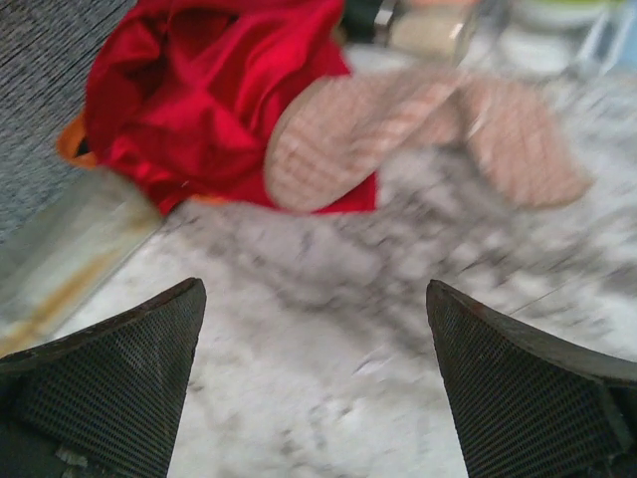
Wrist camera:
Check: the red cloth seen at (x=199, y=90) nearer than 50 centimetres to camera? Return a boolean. true
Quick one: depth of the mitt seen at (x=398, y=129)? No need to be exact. 27 centimetres, roughly.
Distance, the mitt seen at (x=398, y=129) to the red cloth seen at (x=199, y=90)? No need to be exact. They're about 16 centimetres apart.
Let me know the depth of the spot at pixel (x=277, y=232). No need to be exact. I'd estimate 32 centimetres.
